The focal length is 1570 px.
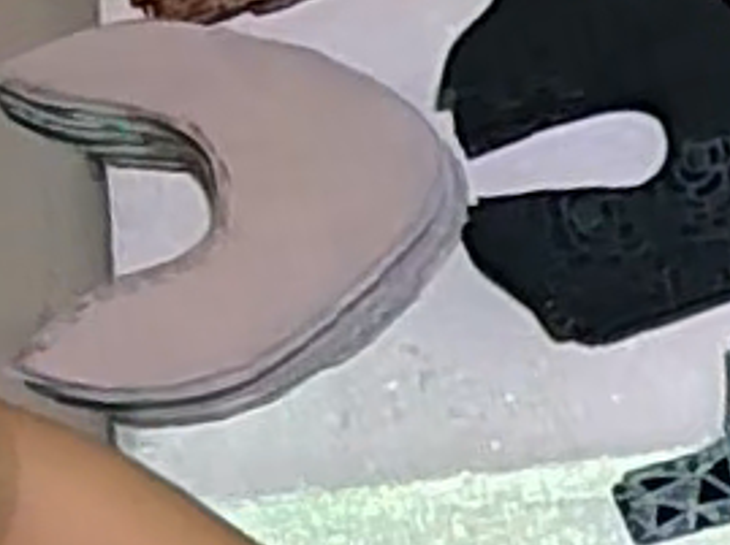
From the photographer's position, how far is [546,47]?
0.693 metres

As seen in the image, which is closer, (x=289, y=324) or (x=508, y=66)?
(x=289, y=324)

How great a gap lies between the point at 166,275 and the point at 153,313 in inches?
0.67

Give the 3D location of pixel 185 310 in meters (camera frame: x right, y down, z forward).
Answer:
(-0.069, 0.015, 0.614)

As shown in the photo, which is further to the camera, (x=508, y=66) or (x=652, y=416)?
(x=508, y=66)

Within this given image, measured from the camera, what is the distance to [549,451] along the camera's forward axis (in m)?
0.630

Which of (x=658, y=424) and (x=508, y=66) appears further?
(x=508, y=66)

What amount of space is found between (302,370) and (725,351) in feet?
0.570

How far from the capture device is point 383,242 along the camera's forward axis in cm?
62.2

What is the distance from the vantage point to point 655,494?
0.612 m

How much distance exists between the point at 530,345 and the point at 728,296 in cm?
8.5

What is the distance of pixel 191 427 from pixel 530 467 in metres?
0.138

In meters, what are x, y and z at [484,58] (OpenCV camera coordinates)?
(0.052, -0.093, 0.692)

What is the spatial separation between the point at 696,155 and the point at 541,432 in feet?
0.429

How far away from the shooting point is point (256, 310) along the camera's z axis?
61.1 cm

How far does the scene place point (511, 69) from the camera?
69.4 cm

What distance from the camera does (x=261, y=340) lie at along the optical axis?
607mm

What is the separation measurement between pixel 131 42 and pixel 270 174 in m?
0.087

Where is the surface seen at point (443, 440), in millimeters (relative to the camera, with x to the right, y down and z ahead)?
(32, 68, 637)

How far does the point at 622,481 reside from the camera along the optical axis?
24.33 inches

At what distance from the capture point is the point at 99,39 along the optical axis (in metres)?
0.668
